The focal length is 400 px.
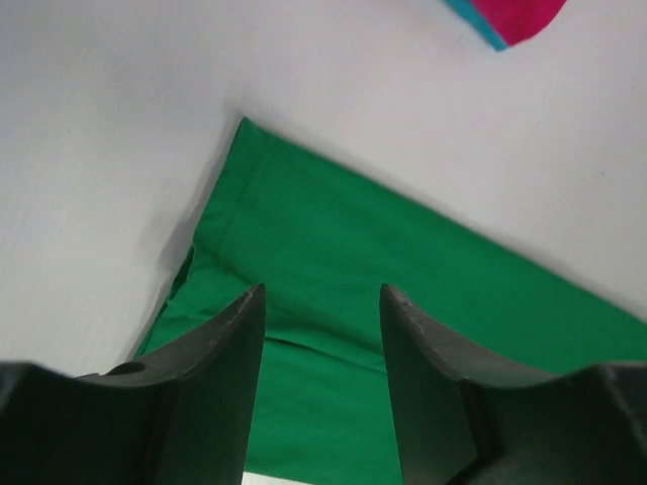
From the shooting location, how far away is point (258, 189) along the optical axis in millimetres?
227

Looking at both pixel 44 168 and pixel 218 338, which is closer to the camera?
pixel 218 338

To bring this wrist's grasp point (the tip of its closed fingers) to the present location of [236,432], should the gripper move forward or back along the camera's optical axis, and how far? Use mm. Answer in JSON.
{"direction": "back", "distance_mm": 49}

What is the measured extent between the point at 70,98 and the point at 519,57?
10.08 inches

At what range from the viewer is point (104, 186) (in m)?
0.212

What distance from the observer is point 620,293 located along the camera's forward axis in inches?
12.31

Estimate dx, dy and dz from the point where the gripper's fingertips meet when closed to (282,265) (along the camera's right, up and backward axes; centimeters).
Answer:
(-2.4, 0.3, -9.2)

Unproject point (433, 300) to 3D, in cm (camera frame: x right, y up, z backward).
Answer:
(7.5, -4.1, -27.3)

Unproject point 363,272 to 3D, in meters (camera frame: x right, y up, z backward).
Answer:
(0.025, -0.020, -0.256)

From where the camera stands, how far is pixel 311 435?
280 millimetres

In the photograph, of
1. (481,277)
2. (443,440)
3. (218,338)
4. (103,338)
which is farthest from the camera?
(481,277)

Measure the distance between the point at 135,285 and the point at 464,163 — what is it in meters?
0.216

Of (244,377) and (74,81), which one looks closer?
(244,377)

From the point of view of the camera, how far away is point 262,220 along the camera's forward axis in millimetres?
232

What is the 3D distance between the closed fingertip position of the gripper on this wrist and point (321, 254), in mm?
97

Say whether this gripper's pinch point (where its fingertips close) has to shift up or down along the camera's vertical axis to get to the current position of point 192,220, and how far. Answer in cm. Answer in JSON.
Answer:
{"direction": "up", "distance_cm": 3.0}

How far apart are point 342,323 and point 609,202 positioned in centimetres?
21.6

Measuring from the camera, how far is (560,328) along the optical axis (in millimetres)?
307

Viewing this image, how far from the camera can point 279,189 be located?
0.229 meters

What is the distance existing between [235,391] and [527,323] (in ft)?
0.881

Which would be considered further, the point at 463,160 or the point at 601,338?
the point at 601,338

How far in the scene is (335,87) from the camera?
22.3 cm

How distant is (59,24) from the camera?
0.621 ft

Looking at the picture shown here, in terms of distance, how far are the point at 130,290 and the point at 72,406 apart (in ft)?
0.683

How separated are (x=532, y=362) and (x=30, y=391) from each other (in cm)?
34.3

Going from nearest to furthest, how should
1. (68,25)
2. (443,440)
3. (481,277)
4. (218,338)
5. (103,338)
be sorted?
(443,440) < (218,338) < (68,25) < (103,338) < (481,277)

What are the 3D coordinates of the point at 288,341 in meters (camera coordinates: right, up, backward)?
(-0.024, -0.064, -0.253)
